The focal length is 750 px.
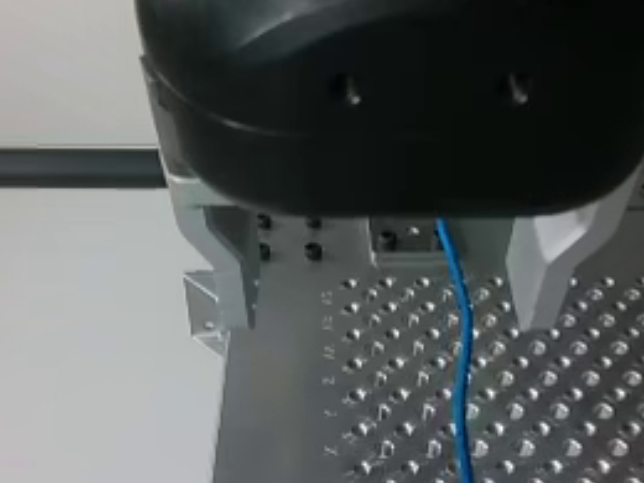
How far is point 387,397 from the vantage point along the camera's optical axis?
341 millimetres

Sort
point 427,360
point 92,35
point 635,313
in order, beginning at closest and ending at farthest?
point 427,360 → point 635,313 → point 92,35

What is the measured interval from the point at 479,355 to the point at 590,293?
3.30 inches

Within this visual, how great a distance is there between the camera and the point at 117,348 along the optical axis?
1.275 feet

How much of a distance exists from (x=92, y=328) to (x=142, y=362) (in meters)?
0.041

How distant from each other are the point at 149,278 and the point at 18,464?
0.446ft

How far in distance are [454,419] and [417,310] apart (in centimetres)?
7.3

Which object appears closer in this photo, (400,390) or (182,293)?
(400,390)

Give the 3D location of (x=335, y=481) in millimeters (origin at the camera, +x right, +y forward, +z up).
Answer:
(6, 305, -99)

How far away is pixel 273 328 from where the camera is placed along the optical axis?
14.91 inches

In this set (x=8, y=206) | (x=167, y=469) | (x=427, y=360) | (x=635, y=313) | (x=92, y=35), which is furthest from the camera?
(x=92, y=35)

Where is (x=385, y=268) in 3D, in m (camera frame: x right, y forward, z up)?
(0.035, 0.417, -0.015)

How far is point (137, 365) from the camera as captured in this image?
1.241ft

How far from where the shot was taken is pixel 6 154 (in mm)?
564

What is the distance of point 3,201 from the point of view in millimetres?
513

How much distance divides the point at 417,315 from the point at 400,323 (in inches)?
0.44

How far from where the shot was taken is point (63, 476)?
12.75 inches

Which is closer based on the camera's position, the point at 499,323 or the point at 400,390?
the point at 400,390

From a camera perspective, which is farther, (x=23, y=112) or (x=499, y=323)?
(x=23, y=112)

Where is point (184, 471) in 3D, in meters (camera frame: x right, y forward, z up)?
(-0.060, 0.324, -0.100)

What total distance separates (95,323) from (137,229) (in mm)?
90

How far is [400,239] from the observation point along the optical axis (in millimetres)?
430

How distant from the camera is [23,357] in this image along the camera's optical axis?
15.08 inches
